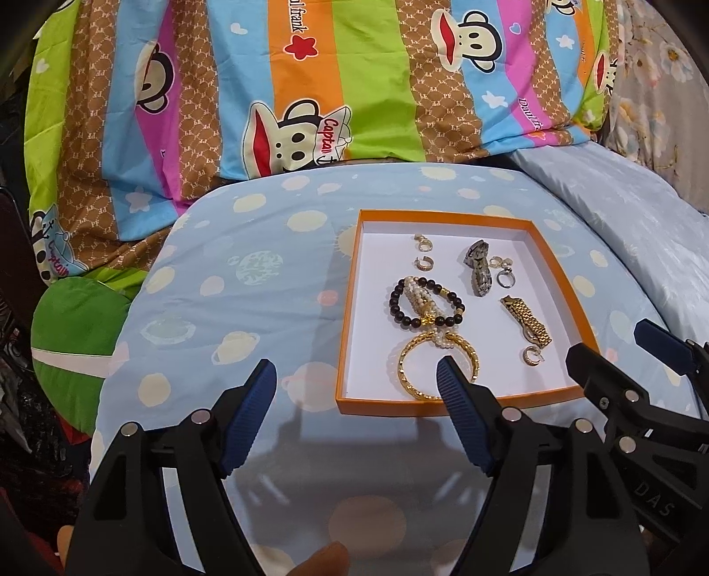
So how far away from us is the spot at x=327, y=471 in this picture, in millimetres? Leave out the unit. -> 146
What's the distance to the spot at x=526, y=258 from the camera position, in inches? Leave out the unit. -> 11
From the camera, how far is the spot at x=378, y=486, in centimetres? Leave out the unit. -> 14
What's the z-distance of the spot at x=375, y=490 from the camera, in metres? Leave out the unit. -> 0.14
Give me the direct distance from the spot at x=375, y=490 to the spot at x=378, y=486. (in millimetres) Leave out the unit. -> 3
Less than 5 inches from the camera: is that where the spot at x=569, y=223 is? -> no
